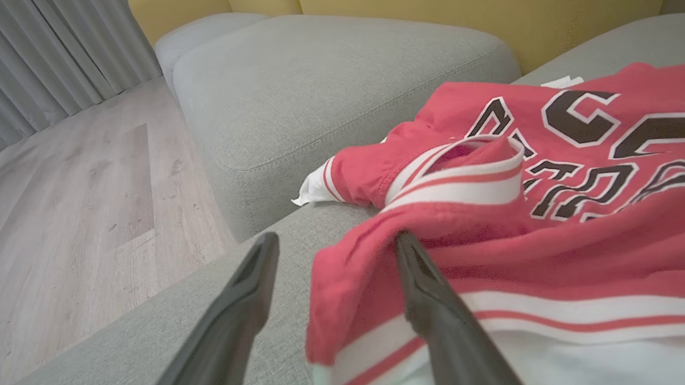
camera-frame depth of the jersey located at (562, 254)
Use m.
0.12
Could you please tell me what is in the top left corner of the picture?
It is a grey curtain hanging in vertical folds.
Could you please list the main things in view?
Red and white jersey, grey and yellow sofa, wood-look floor, grey curtain, gripper fingers
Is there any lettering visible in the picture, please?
Yes, there is.
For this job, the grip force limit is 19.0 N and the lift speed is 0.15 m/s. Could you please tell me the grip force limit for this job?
19.0 N
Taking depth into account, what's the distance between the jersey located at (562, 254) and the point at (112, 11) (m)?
3.46
